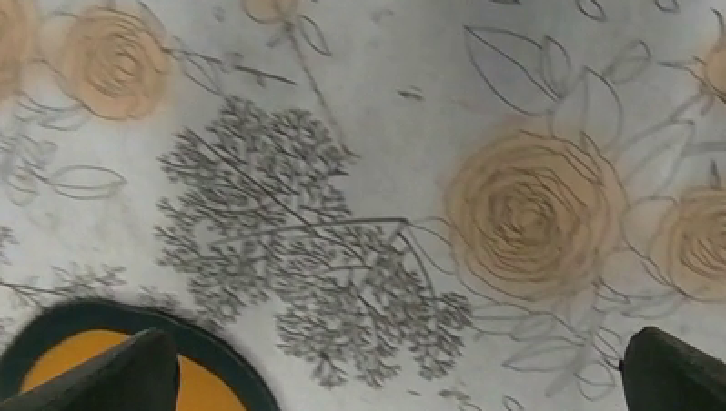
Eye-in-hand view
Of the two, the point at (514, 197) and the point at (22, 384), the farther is the point at (22, 384).
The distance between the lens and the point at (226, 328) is 20.1cm.
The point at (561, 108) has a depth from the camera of 17.3cm.
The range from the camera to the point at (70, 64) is 19.7cm.
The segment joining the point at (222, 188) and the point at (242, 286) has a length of 2.5cm.
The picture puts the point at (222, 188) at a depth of 19.4cm.
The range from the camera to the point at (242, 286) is 19.7cm.
